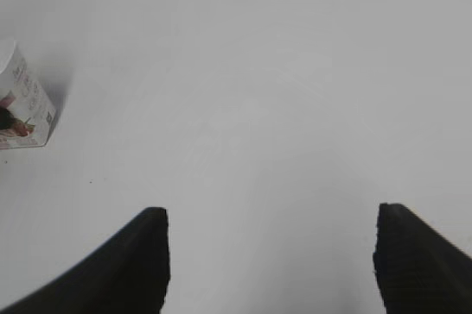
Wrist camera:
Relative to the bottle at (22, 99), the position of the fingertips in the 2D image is lower.
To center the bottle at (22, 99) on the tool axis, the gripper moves 22.7 centimeters left and 4.9 centimeters down.
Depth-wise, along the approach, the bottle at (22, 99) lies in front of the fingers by 28.3 centimeters.
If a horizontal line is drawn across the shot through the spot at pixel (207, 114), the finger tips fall below it.
